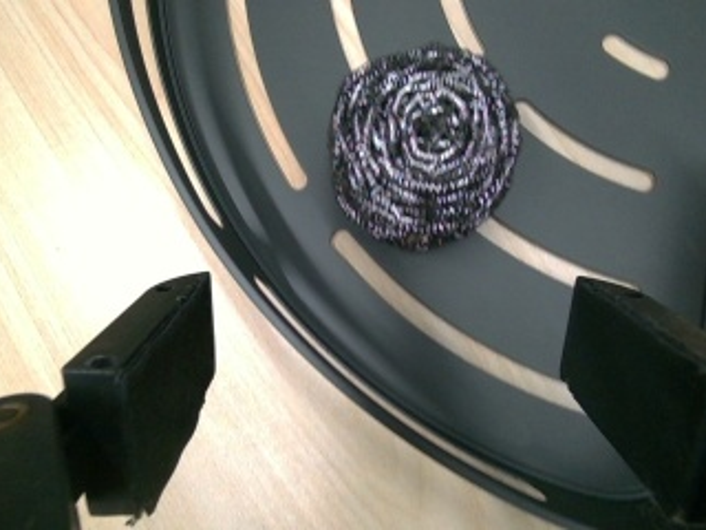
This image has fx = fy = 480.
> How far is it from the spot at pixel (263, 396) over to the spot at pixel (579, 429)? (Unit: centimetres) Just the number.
11.4
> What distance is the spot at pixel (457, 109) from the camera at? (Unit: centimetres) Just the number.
14.0
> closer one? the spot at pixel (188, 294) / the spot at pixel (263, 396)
spot at pixel (188, 294)
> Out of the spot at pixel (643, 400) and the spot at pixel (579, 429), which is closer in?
spot at pixel (643, 400)
